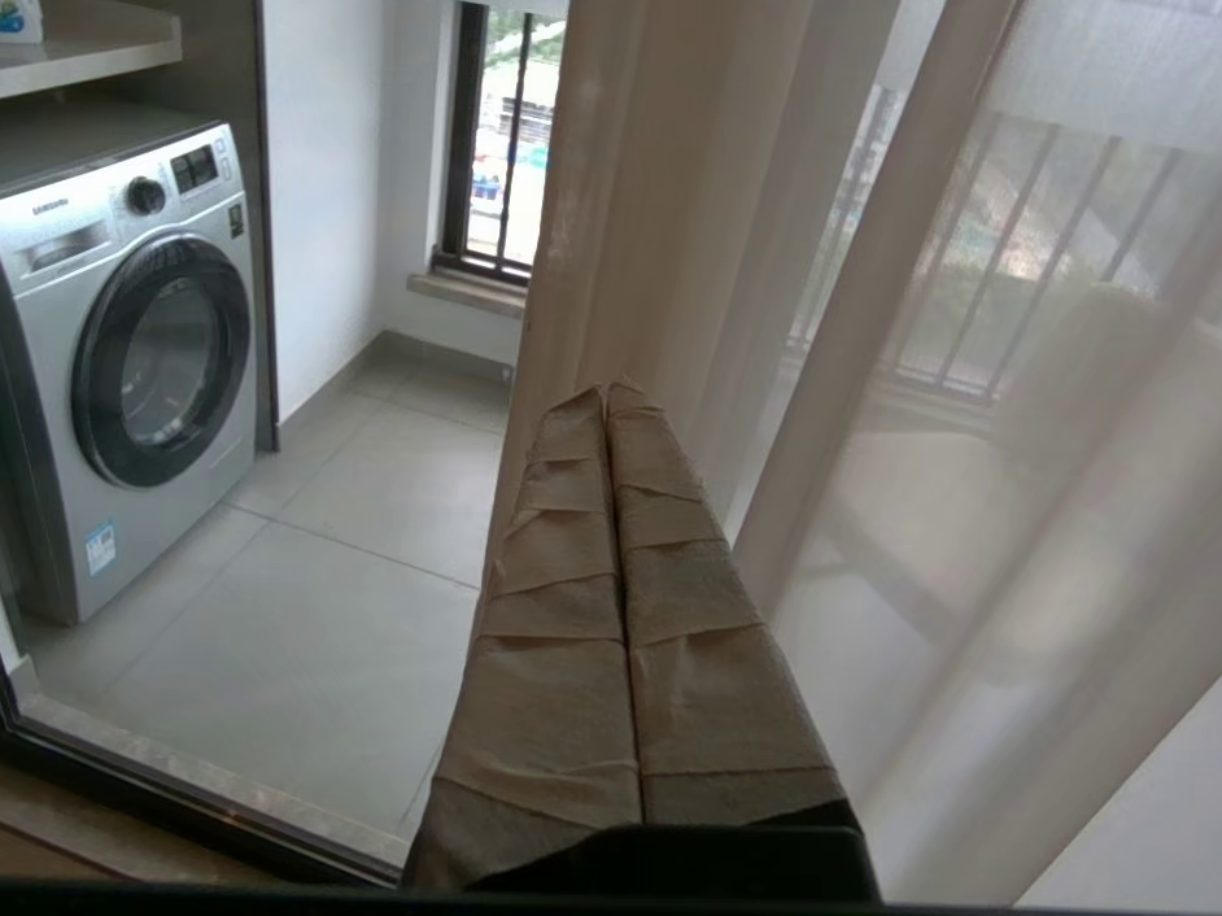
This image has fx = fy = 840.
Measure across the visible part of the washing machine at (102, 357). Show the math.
True span: about 84.0 cm
Endpoints: (49, 103), (147, 566)
Span in the image = sqrt((147 - 49)^2 + (566 - 103)^2) = 473 px
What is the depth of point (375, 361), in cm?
235.0
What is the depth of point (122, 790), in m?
1.24
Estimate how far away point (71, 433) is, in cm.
132.4
